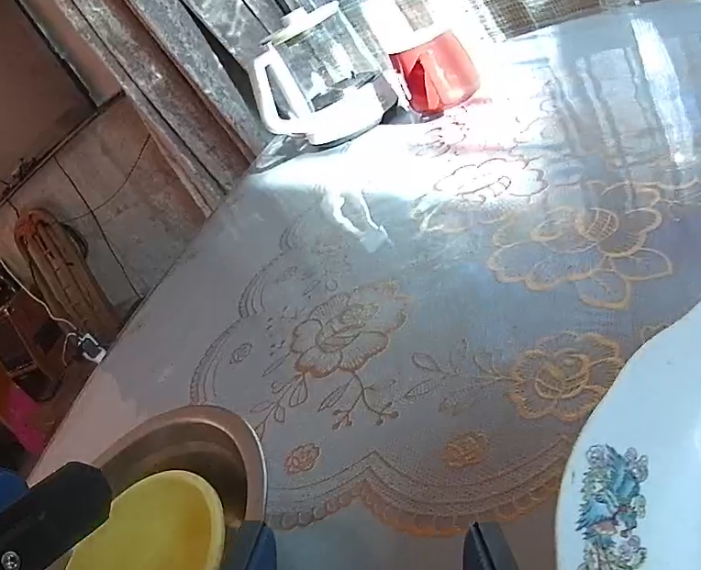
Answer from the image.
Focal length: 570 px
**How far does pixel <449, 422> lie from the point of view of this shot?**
25.8 centimeters.

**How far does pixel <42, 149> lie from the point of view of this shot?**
158.5 centimeters.

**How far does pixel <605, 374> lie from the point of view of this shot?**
23.2 centimeters.

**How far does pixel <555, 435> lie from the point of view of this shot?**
22.0 centimeters.

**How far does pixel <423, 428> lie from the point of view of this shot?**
26.4 centimeters.

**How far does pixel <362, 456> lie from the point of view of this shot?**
26.9 centimeters.

